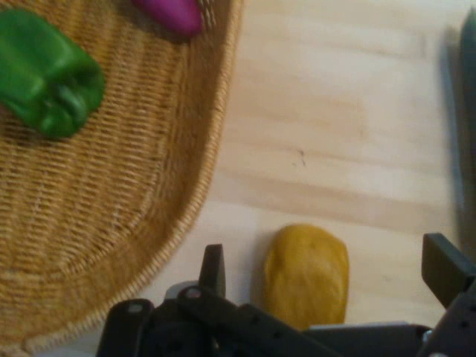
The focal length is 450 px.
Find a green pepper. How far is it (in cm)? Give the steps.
Pixel: (49, 74)
Opposite edges: (8, 109), (67, 37)
Size in the image = √((67 - 8)² + (109 - 37)²) = 93 px
Physical size ≈ 5.9 cm
Distance from the camera = focal length × physical size / size in the image = 450 × 5.9 / 93 = 28.5 cm
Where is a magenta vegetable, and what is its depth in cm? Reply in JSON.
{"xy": [173, 13], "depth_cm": 33.9}
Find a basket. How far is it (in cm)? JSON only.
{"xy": [112, 224], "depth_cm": 32.3}
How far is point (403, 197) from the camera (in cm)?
33.6
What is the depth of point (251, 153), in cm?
34.3
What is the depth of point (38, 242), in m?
0.32
